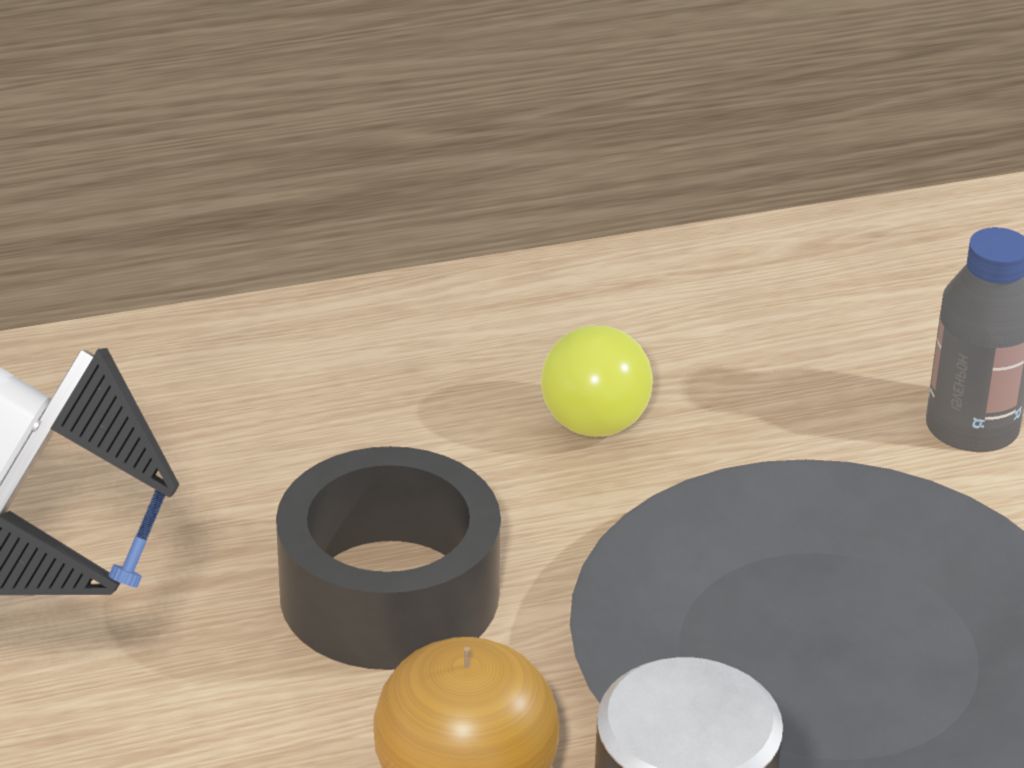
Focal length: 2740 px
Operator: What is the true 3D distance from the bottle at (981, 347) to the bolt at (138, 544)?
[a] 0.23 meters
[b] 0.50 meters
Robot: b
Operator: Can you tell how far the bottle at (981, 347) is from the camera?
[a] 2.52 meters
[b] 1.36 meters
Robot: b
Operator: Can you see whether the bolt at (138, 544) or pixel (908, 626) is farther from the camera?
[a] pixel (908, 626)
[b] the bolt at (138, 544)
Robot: a
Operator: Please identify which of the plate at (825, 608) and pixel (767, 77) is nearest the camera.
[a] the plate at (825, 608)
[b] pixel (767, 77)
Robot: a
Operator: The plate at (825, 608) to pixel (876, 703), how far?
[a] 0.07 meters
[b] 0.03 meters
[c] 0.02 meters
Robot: a
